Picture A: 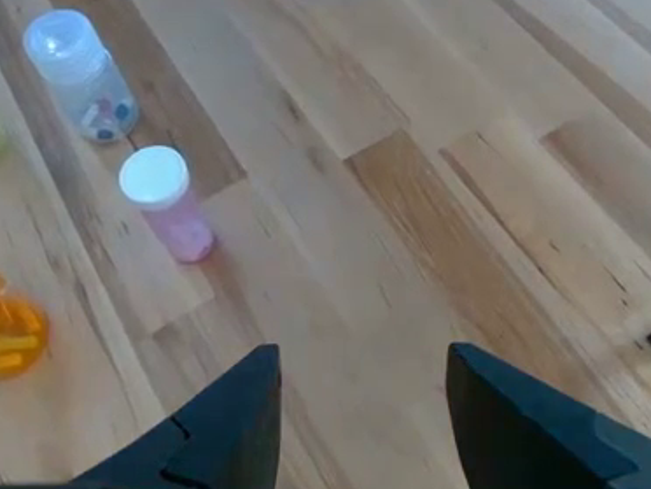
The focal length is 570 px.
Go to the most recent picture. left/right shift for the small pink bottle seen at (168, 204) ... Left: 7 cm.
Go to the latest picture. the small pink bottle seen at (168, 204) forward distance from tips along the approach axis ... 12 cm.
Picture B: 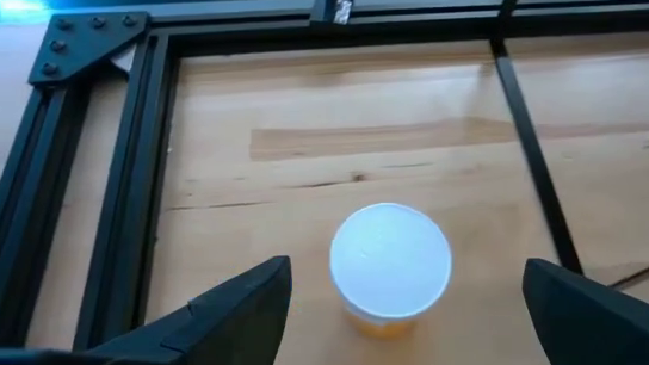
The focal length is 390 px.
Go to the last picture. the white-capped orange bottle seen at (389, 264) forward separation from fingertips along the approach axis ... 4 cm.
